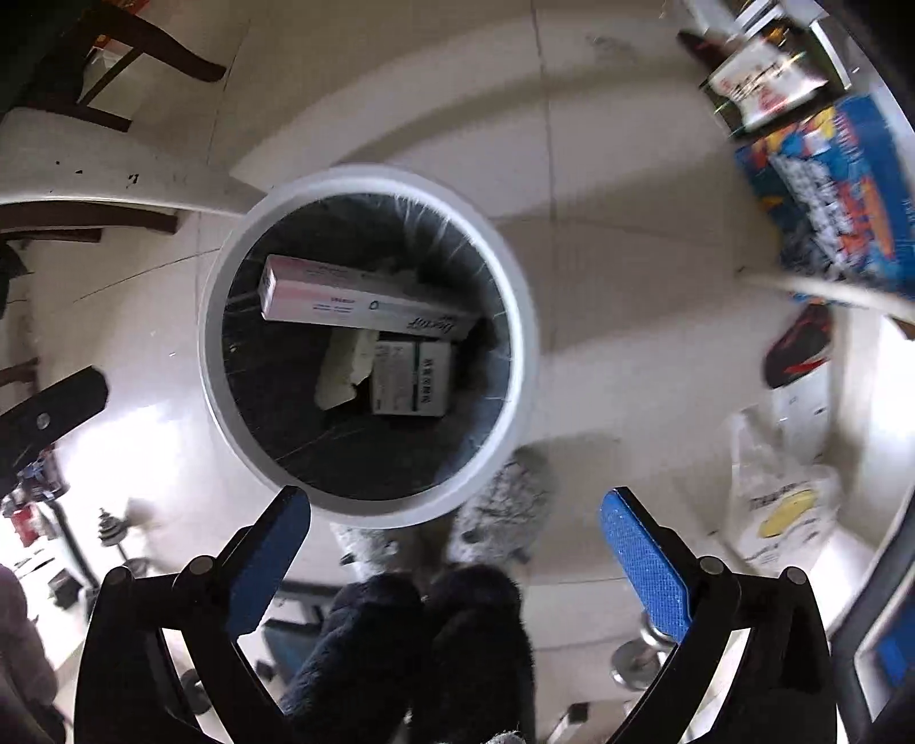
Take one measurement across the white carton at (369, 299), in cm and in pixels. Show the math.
Physical size ≈ 4.5 cm
Endpoints: (365, 328), (373, 273)
Size in the image = √((373 − 365)² + (328 − 273)²) = 56 px
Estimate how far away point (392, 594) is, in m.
0.42
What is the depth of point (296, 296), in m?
0.22
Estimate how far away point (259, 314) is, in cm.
25.6
